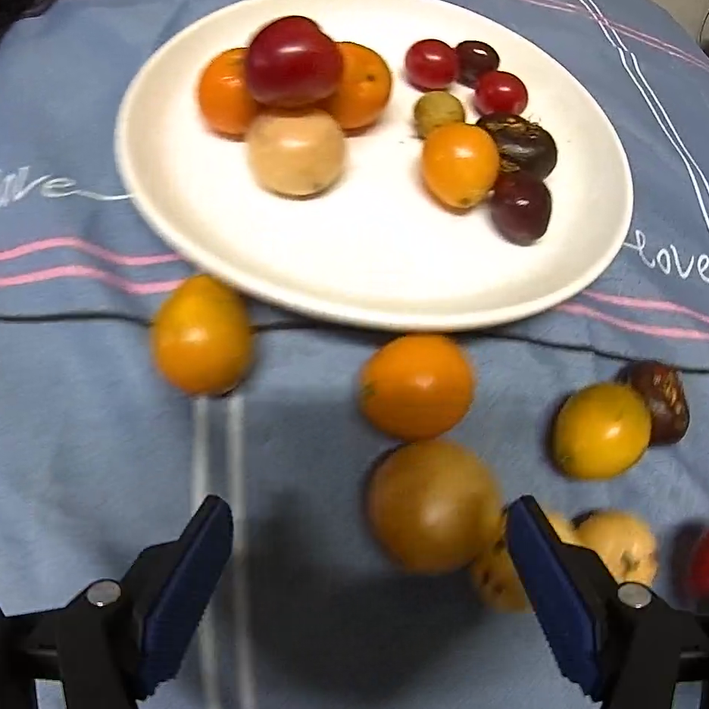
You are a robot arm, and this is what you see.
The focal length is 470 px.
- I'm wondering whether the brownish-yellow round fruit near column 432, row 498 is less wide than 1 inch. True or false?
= False.
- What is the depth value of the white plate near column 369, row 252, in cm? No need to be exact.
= 19
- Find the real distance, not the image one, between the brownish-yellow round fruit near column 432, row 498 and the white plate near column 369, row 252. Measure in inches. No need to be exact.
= 4
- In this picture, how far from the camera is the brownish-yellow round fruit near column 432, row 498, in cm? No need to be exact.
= 14
